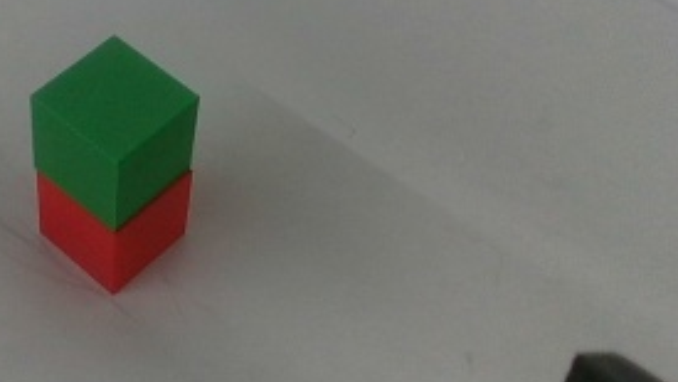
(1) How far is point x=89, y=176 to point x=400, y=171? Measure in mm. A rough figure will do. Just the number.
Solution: 191
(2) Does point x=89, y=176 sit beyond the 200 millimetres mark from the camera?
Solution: yes
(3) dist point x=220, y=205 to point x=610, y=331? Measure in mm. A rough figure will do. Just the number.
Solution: 193
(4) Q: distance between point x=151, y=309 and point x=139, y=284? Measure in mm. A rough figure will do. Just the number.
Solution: 15
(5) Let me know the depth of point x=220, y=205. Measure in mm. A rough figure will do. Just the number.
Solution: 550
